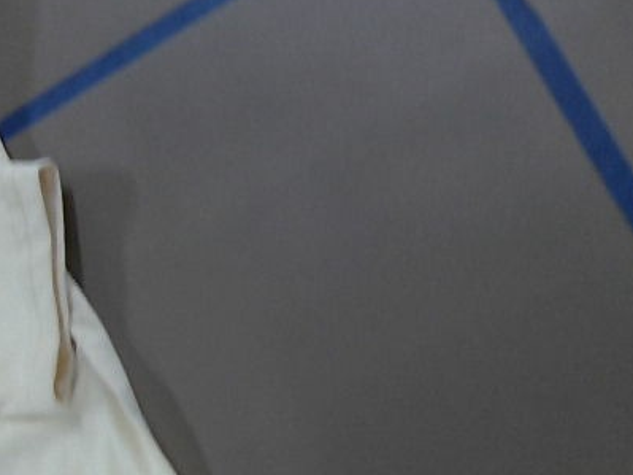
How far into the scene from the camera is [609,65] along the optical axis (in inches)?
9.75

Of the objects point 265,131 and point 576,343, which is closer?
point 576,343

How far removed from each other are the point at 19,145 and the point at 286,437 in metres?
0.164

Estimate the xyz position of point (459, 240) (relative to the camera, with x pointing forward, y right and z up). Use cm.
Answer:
(25.5, 4.9, -0.1)

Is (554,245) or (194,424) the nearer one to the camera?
(554,245)

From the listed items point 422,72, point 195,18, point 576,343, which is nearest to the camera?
point 576,343

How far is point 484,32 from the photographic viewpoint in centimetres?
26.0

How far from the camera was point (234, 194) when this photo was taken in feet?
0.915

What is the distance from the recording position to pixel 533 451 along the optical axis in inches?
9.54

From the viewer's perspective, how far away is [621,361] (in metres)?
0.238

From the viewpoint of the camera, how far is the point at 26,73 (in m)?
0.309

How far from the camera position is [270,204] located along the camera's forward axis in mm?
275

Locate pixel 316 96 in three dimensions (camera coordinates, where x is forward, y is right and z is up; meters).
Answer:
(0.274, 0.000, 0.053)

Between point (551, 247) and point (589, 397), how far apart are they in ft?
0.166

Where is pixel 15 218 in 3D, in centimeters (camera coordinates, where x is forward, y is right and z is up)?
(29.7, -12.3, 0.8)

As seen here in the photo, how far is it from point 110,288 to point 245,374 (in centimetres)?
6.5

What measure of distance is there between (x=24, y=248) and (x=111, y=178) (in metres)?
0.046

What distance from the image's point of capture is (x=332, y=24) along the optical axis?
275mm

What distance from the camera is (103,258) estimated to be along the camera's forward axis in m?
0.291

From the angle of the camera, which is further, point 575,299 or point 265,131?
point 265,131

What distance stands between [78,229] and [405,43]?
0.147 m

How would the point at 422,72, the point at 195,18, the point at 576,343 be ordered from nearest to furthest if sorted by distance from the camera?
the point at 576,343, the point at 422,72, the point at 195,18

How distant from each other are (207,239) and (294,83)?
68 millimetres
